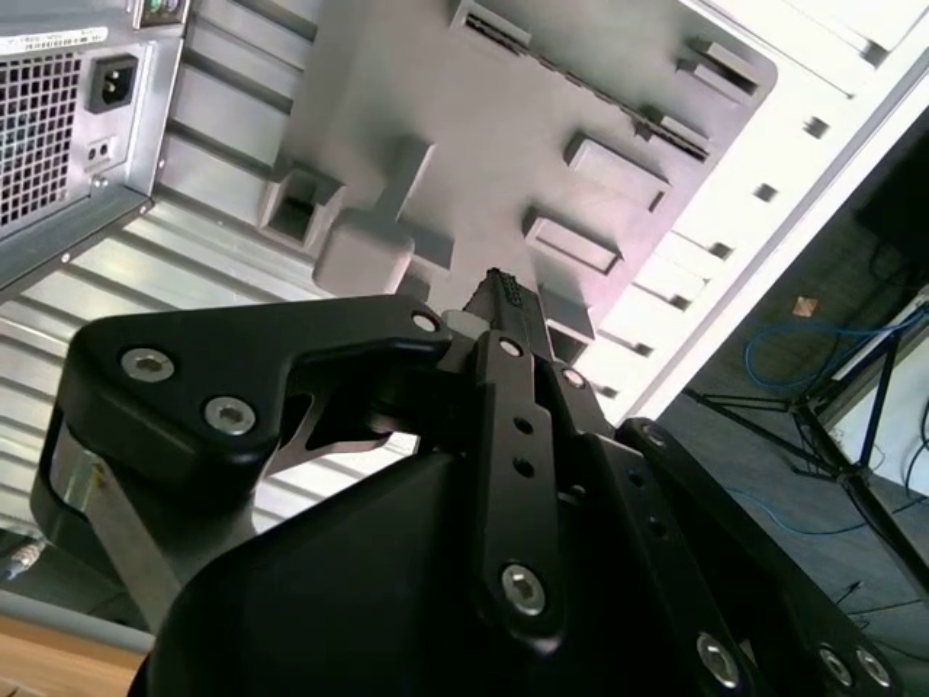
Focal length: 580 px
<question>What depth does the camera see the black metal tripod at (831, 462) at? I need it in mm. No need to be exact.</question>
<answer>1126</answer>
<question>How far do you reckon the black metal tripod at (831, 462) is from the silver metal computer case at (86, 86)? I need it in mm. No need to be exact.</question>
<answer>1298</answer>
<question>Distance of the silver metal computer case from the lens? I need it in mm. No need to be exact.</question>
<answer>253</answer>
